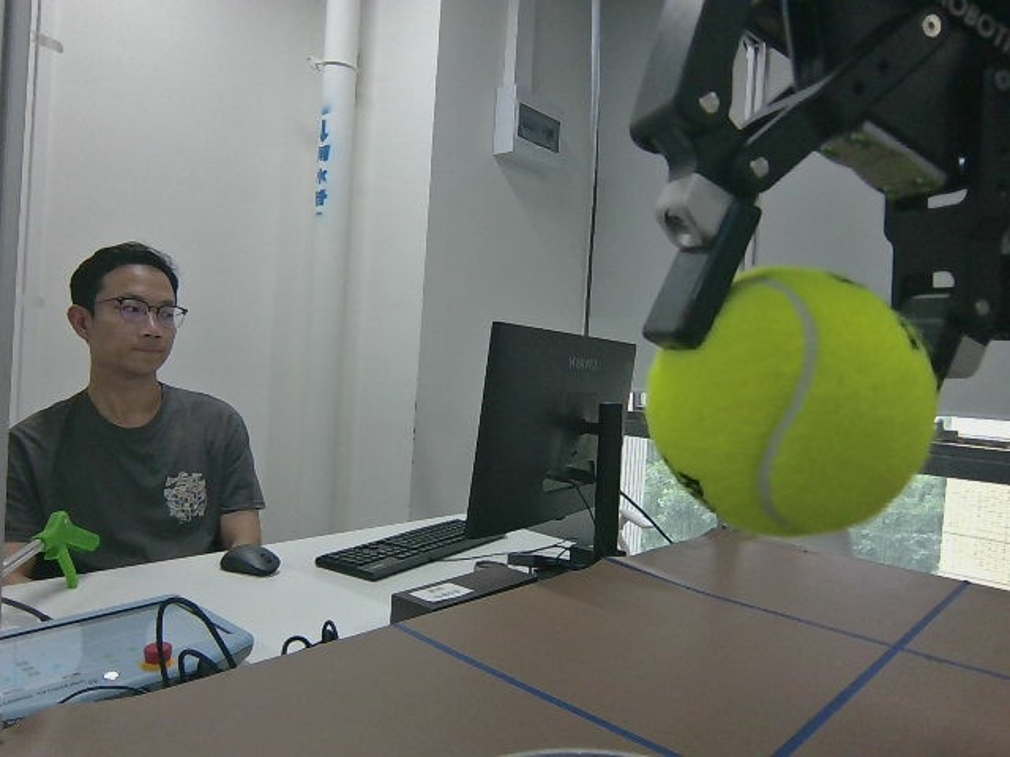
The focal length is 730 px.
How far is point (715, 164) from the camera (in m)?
0.222
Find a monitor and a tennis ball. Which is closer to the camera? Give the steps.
Monitor: at (556, 385), depth ≈ 119.1 cm
Tennis ball: at (794, 421), depth ≈ 23.7 cm
Comparison: 23.7 < 119.1
Closer to the camera: tennis ball
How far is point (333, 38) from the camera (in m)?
2.518
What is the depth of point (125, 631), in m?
0.901
